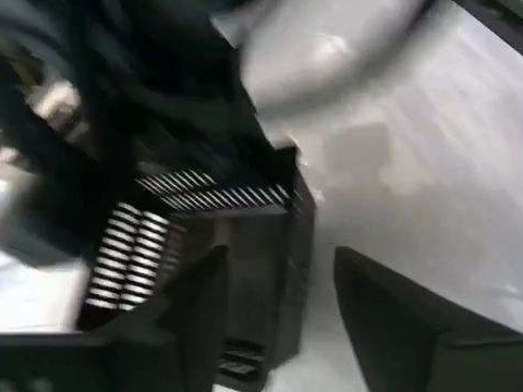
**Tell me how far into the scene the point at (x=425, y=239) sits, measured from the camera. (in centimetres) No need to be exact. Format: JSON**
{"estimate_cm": 23}

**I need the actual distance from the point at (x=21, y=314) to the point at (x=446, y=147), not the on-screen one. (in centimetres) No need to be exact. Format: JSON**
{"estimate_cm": 54}

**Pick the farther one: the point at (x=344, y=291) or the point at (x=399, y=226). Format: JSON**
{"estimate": "point at (x=399, y=226)"}

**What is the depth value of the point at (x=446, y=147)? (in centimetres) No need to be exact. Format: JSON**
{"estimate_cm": 24}

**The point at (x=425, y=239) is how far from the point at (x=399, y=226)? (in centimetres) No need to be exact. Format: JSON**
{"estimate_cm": 2}

